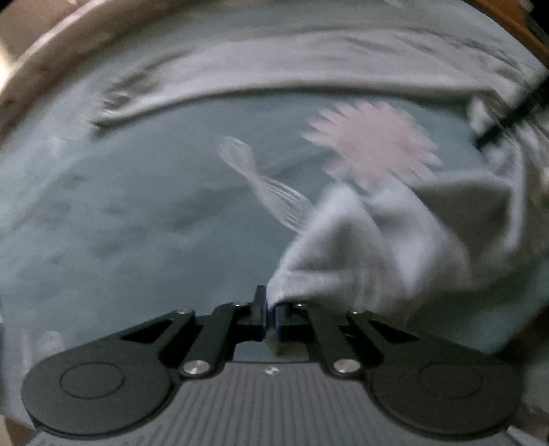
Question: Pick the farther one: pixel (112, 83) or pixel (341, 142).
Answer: pixel (112, 83)

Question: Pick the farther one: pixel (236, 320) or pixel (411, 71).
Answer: pixel (411, 71)

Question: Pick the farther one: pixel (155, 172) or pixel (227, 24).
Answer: pixel (227, 24)

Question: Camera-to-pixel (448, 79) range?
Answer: 27.5 cm

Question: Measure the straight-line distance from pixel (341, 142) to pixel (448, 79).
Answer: 24.5 cm

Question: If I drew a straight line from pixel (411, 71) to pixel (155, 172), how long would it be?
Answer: 38.2 cm

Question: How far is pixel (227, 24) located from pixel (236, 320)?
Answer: 56.0 cm

